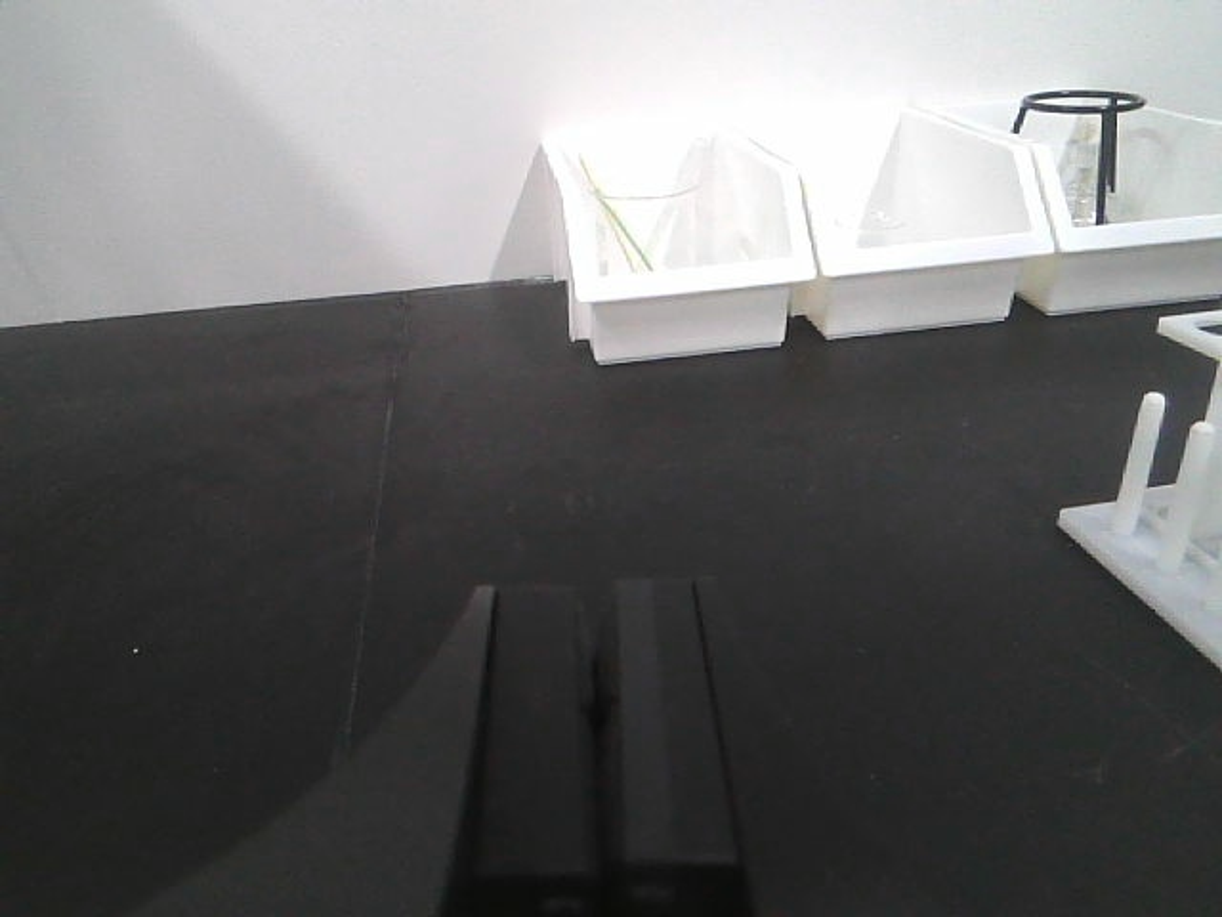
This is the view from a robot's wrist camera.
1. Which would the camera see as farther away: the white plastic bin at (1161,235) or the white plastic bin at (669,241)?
white plastic bin at (669,241)
